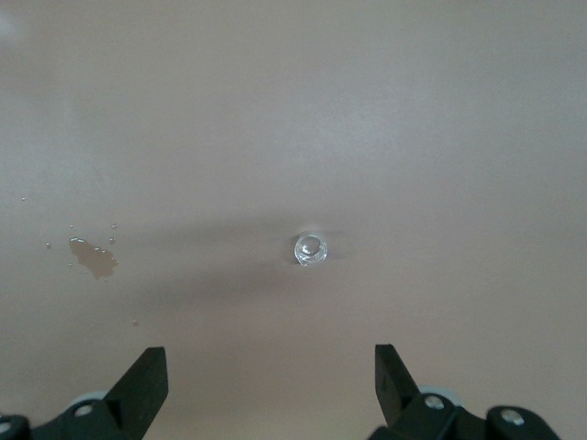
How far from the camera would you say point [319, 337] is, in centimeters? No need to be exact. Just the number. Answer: 64
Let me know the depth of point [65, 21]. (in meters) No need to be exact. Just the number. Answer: 0.56
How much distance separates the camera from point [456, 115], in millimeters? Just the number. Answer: 581
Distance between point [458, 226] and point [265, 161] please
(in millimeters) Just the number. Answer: 348
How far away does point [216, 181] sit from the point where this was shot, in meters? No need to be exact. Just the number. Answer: 0.60
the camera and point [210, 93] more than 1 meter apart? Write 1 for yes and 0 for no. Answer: 0
